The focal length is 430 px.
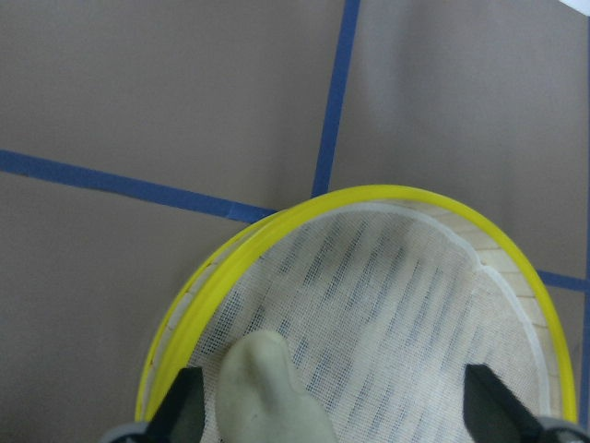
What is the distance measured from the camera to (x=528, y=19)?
341 millimetres

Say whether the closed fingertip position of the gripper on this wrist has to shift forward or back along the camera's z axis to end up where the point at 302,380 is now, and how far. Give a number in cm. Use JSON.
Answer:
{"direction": "forward", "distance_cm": 4.8}

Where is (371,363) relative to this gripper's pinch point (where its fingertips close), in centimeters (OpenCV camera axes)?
(2.6, 1.6, 6.4)

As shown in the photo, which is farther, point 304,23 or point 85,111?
point 304,23

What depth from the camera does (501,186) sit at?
1.018 ft

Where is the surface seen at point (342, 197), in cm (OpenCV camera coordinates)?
(2.0, -1.1, 19.7)

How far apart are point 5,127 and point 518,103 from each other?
334mm

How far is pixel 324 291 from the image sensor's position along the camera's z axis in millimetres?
219

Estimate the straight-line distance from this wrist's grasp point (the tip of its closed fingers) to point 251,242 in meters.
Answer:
0.060

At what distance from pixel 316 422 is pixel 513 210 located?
214mm

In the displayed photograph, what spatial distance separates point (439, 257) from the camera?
0.244m

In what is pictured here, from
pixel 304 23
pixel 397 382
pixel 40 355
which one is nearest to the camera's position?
pixel 40 355

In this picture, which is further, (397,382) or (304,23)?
(304,23)

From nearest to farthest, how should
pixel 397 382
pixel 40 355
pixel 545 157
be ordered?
pixel 40 355
pixel 397 382
pixel 545 157

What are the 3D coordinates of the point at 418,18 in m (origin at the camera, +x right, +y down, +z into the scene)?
(0.083, -0.141, 0.297)

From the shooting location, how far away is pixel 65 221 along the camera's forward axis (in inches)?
7.91

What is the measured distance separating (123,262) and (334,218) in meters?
0.107

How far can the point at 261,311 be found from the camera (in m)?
0.204

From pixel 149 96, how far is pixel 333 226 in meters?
0.117

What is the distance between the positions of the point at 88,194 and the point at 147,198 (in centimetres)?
2.7

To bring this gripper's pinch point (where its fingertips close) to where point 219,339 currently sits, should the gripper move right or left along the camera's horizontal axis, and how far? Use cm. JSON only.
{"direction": "left", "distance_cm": 4.8}

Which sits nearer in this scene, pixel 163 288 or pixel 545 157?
pixel 163 288

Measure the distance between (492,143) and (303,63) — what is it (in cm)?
15.3

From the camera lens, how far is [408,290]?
238mm

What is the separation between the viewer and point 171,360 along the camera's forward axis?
15.6 cm

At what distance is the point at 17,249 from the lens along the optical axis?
0.192 meters

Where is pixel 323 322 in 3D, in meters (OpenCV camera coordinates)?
(0.012, 0.052, 0.217)
